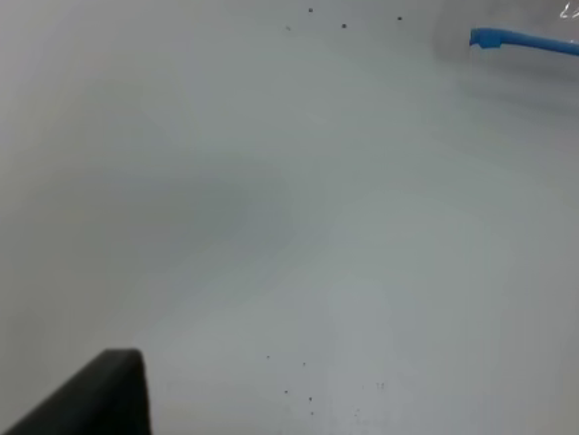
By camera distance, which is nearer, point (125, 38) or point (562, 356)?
point (562, 356)

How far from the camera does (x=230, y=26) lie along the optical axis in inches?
19.30

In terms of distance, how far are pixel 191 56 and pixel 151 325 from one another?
0.555 feet

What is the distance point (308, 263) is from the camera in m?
0.405

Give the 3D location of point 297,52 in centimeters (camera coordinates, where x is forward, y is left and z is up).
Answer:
(47.7, -0.5, 9.7)

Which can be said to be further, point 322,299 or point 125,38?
point 125,38

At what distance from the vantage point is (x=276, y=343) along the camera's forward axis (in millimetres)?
385

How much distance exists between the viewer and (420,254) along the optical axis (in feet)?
1.325

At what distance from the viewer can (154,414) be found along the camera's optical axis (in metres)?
0.372

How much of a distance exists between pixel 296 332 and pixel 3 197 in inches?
6.79

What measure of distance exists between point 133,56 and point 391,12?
15.6 cm

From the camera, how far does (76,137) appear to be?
45.4 cm

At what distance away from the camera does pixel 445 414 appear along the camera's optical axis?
36.3cm

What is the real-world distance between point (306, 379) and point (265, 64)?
0.628ft

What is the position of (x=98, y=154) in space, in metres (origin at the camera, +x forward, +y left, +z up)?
(0.447, 0.103, 0.034)

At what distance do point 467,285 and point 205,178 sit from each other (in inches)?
5.83

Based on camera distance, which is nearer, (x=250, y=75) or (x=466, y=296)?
(x=466, y=296)

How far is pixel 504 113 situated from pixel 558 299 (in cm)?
11.4

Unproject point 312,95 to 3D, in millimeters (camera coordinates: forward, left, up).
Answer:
(460, -13, 69)

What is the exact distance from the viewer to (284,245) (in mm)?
411

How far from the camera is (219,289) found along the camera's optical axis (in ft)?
1.316
